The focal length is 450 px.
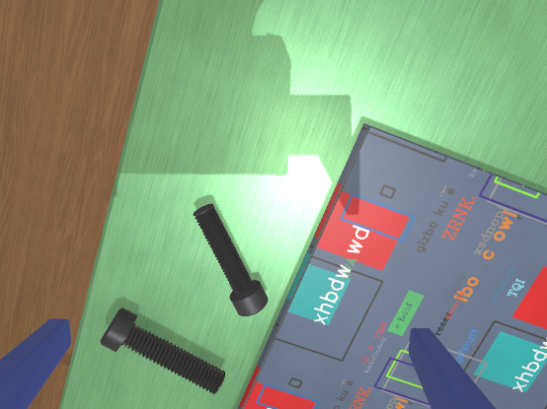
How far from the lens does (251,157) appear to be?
0.632 feet

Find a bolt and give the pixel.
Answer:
(231, 261)

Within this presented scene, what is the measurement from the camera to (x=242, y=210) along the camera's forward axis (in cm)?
20.0

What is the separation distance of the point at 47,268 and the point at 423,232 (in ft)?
3.287

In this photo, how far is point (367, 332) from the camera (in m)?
0.205

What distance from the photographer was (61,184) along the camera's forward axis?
942mm

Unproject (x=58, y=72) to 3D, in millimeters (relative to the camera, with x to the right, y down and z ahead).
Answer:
(-421, -260, 871)

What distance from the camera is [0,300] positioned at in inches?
40.44

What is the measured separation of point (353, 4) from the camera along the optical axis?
0.174 metres

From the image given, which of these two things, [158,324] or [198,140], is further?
[158,324]

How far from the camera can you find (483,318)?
0.667ft

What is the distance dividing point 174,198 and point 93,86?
78.5 cm

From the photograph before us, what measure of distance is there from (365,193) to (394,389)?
0.325ft

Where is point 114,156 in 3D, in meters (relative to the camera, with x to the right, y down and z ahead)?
(-0.330, -0.100, 0.924)

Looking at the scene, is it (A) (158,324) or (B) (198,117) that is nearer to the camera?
(B) (198,117)

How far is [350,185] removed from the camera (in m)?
0.184

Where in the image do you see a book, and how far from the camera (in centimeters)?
(432, 274), 19.6 centimeters

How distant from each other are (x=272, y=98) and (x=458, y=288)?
0.115 meters
